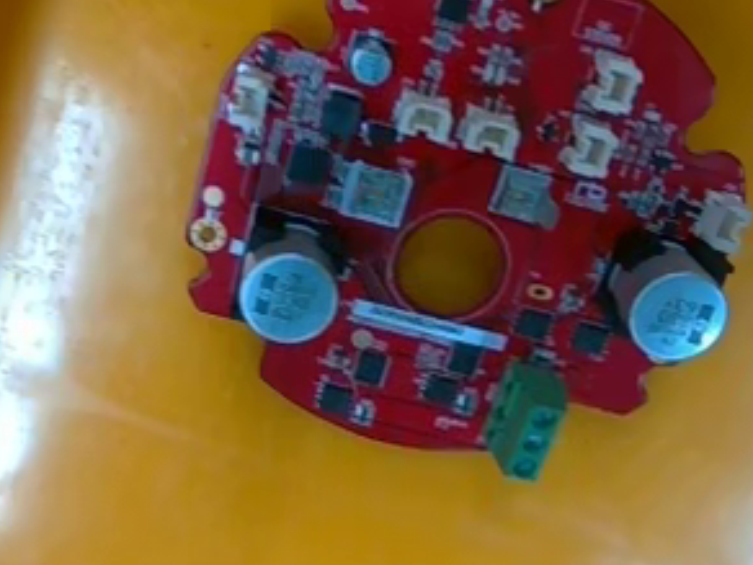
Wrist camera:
[request] If both were equally far from the lens, would the green connector block more of the view behind it than the circuit board located at (568, 114)? Return JSON.
[reply] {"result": "no"}
[request] If the photo were mistakenly rotated 180 degrees and then flipped left-to-right, which side of centre would the green connector be on, right or left? Return JSON.
[reply] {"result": "right"}
[request] Which way does the green connector travel if it's shoved inward, toward the photo's middle, left or right? Return JSON.
[reply] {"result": "left"}
[request] Suppose the circuit board located at (568, 114) and the green connector traded containers that were each made to measure. Which would end up not fitting, the circuit board located at (568, 114) or the green connector? Return JSON.
[reply] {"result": "the circuit board"}
